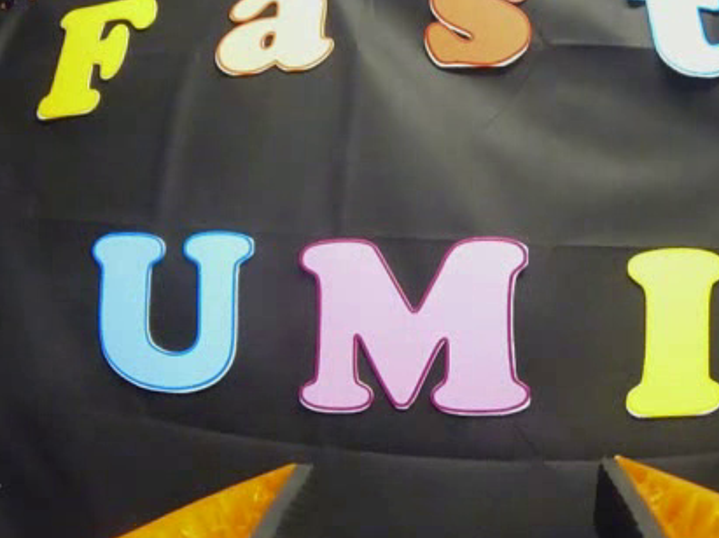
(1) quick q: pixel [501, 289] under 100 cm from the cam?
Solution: Yes
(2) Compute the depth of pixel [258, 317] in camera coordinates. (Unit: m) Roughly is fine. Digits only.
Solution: 0.94
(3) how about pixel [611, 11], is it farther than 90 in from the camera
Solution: No
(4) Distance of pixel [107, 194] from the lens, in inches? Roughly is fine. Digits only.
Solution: 41
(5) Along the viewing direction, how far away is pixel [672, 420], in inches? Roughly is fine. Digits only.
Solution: 31
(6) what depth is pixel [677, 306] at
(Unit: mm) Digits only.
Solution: 799
